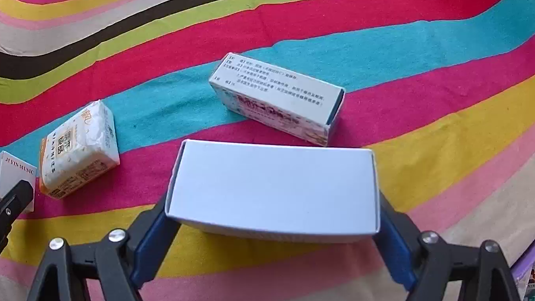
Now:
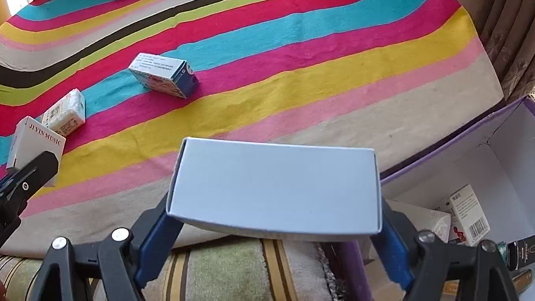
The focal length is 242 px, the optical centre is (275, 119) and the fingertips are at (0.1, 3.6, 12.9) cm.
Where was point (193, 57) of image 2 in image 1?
[311, 66]
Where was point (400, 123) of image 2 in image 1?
out of view
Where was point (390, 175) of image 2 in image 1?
[534, 246]
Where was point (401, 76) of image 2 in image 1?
[534, 128]
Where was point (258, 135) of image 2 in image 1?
[442, 215]
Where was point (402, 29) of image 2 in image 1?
[518, 63]
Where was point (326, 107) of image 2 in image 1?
[495, 171]
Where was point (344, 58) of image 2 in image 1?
[493, 99]
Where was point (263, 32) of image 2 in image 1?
[397, 42]
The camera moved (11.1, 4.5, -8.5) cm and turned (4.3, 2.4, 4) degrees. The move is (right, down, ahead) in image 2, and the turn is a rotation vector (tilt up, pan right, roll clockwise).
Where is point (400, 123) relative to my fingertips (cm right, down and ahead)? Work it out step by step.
In image 1: out of view, so can't triangulate
Depth ≈ 18.8 cm
Right of the camera ≈ 10.8 cm
Down from the camera ≈ 0.3 cm
Offset = (right, down, depth) − fingertips = (10.8, 0.3, 18.8) − (0.1, 3.6, 12.9) = (10.7, -3.3, 5.9) cm
Is that point where the fingertips would close? no
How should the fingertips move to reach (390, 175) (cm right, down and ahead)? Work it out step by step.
In image 1: (534, 246)
Lens distortion: too large to triangulate
Depth ≈ 15.9 cm
Right of the camera ≈ 8.5 cm
Down from the camera ≈ 4.1 cm
Offset = (right, down, depth) − fingertips = (8.5, 4.1, 15.9) − (0.1, 3.6, 12.9) = (8.4, 0.5, 3.0) cm
Is that point where the fingertips would close? no
